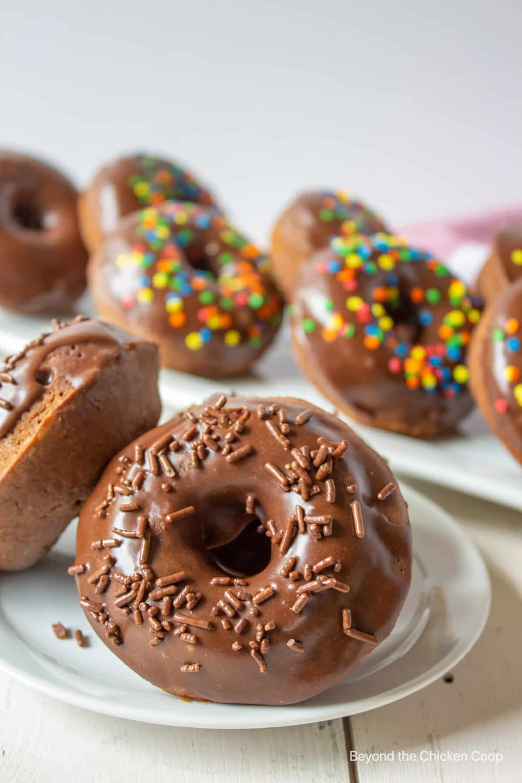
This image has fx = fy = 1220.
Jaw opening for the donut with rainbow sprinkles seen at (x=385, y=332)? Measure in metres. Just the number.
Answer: 0.075
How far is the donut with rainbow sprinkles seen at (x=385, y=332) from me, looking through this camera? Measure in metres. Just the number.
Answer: 0.418
